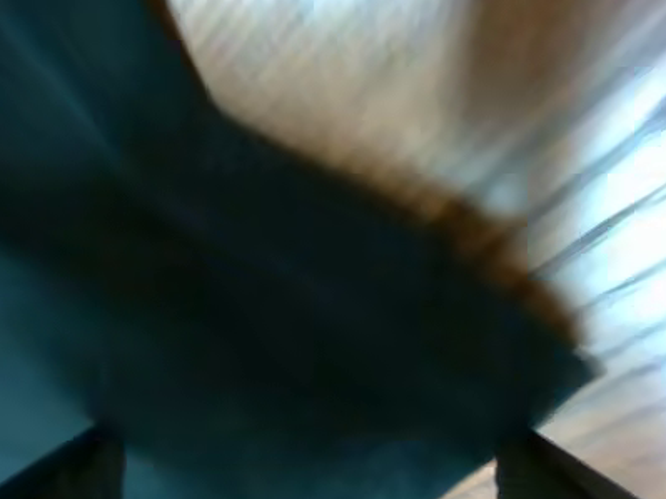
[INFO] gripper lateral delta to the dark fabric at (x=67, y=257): 4.9cm to the left
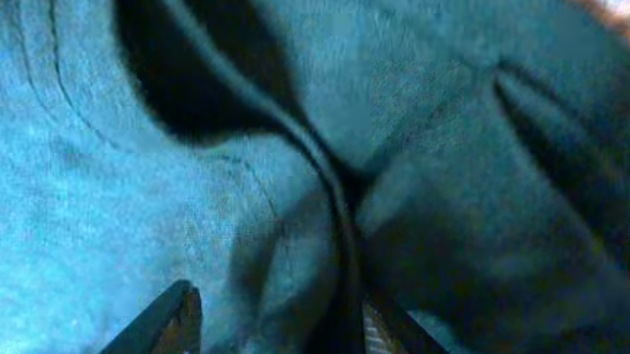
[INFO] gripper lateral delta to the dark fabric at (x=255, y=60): 0.4cm to the left
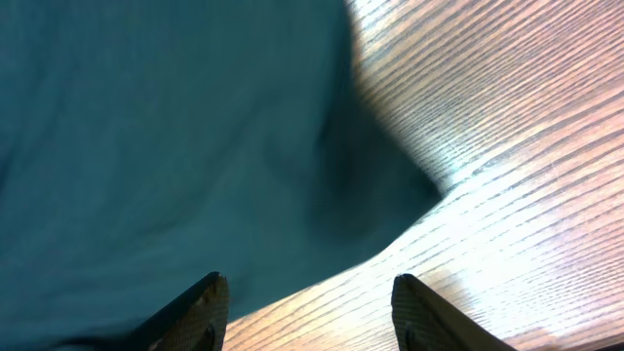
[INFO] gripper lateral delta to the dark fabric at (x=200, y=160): 7.9cm to the left
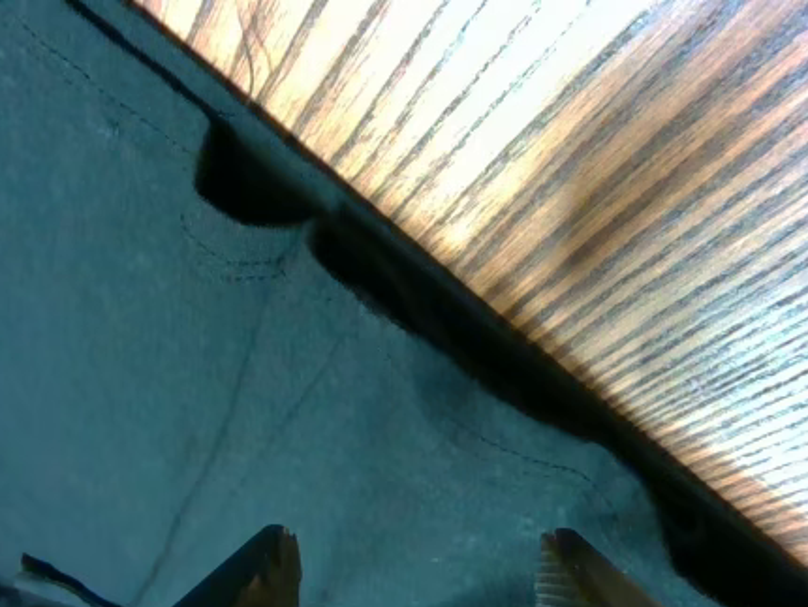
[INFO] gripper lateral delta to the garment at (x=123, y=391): 10.1cm to the left
